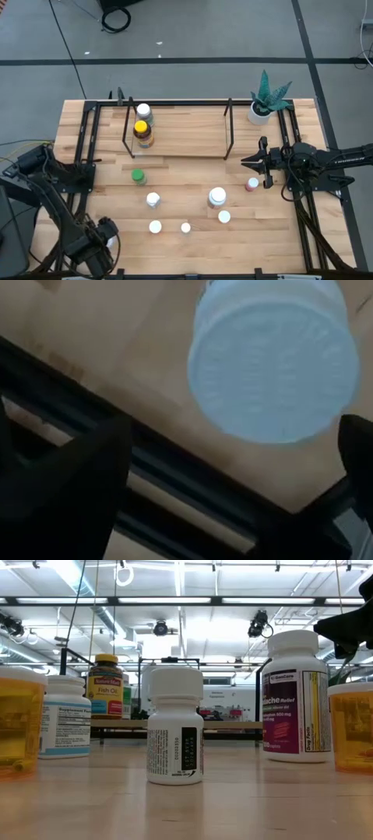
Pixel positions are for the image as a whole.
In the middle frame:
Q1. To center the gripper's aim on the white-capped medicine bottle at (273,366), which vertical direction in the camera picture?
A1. up

